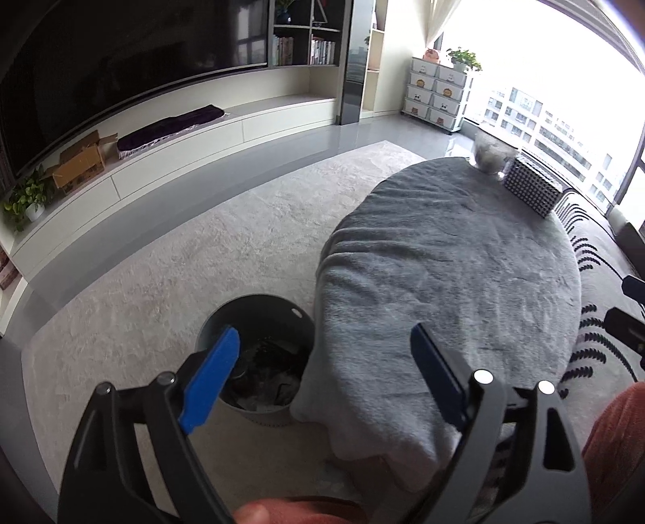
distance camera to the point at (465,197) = 49 centimeters
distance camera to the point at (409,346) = 27 centimeters
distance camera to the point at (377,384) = 24 centimeters
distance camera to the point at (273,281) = 82 centimeters
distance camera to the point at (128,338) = 61 centimeters
